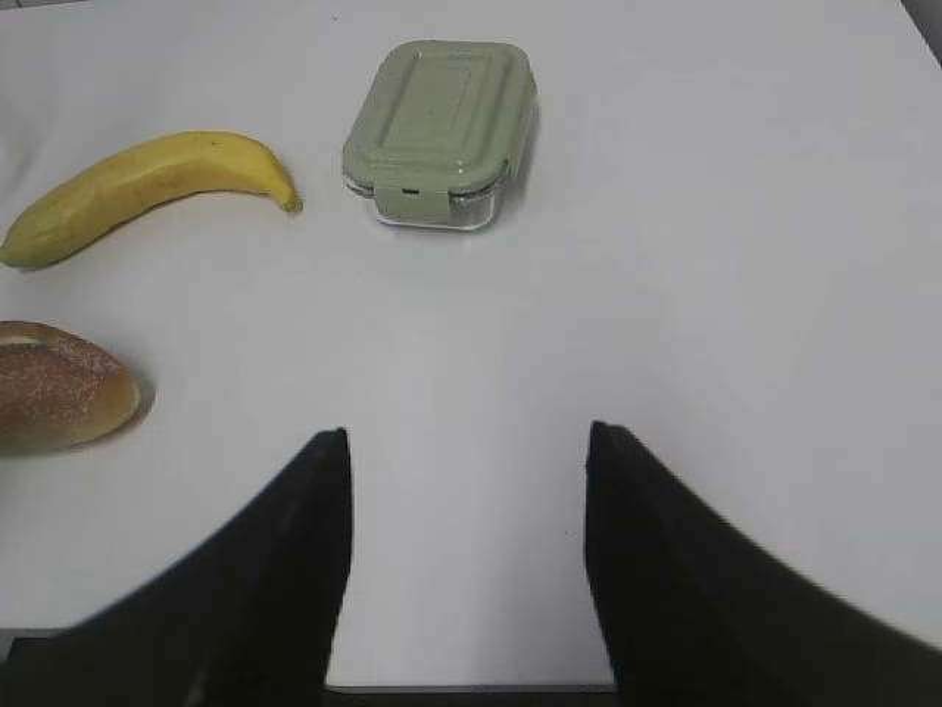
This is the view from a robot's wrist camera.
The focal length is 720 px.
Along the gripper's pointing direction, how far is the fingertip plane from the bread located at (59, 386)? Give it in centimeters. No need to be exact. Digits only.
23

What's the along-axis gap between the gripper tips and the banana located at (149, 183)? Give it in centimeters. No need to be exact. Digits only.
39

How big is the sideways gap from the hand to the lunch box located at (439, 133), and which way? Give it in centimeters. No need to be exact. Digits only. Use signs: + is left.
1

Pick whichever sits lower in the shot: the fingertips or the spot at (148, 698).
The spot at (148, 698).

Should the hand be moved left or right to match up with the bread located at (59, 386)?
left

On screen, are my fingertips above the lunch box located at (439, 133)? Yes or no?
No.

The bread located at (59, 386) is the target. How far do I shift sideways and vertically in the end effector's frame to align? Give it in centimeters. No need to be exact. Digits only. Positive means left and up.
[20, -11]

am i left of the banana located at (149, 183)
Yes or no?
No.

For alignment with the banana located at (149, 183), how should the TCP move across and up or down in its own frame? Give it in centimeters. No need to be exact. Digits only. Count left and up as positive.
[21, -4]

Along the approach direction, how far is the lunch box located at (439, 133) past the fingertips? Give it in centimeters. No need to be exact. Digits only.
35

